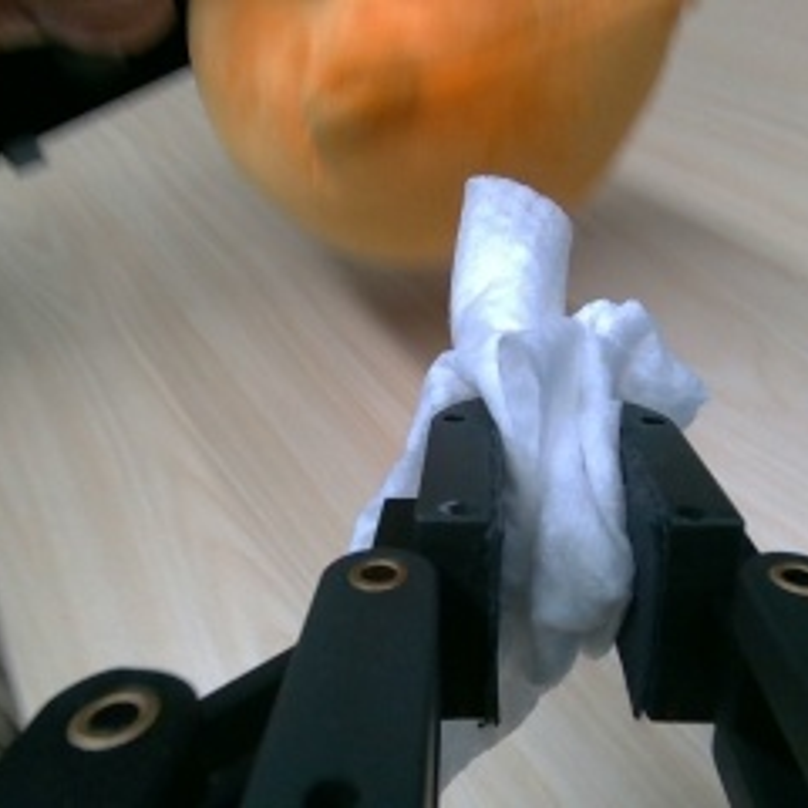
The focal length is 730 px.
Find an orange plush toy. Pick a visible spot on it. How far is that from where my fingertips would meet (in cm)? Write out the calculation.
Where the fingertips would meet: pixel (532, 446), depth ≈ 11.2 cm
Orange plush toy: pixel (378, 99), depth ≈ 16.7 cm
Ahead = object depth − fingertip depth = 16.7 − 11.2 = 5.5 cm
Right of the fingertips ≈ -3.1 cm
Down from the fingertips ≈ -7.6 cm
Distance = √(ahead² + right² + down²) = √(5.5² + (-3.1)² + (-7.6)²) = 9.9 cm
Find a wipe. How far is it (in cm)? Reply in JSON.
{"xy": [557, 365], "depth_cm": 9.6}
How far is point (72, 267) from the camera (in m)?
0.369
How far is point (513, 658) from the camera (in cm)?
8.5
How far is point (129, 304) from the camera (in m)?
0.336
